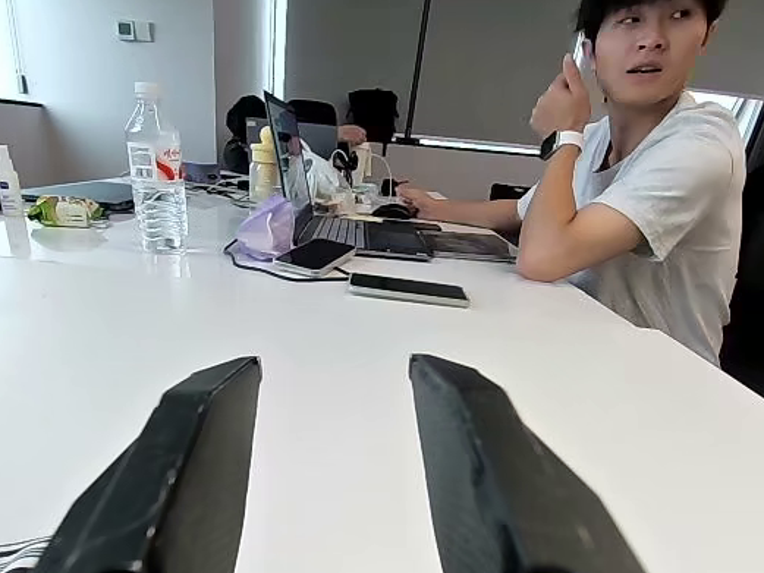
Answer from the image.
(1) Need the sleeve near (670, 188)'s length. [cm] No need to be exact.
Solution: 18 cm
(2) Does the sleeve near (670, 188) have a width larger than 25 cm?
Solution: No
(3) the depth at the purple pouch (cm)? No need to be exact.
Solution: 67 cm
